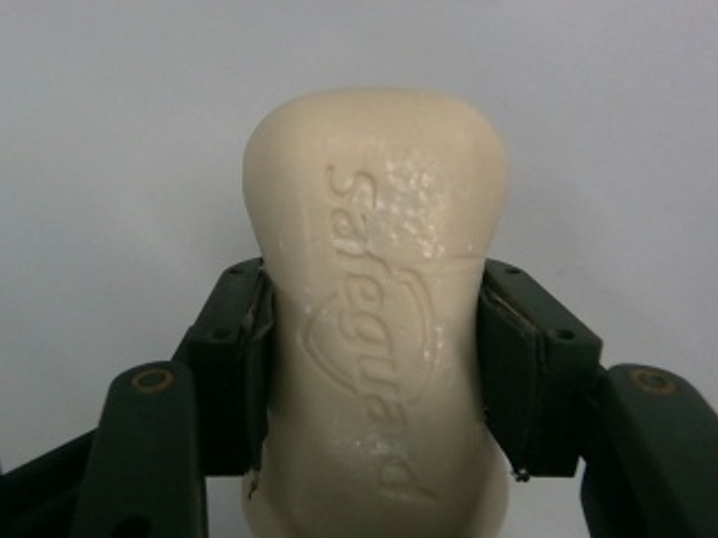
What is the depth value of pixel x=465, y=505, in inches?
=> Approximately 3.2in.
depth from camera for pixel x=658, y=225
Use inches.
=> Depth: 6.9in.
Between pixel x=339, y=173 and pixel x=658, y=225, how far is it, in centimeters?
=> That's roughly 14.5cm.
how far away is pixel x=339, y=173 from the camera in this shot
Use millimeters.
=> Estimated at 79mm.
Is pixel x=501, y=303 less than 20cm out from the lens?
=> Yes.
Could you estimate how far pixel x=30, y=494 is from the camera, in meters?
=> About 0.058m.
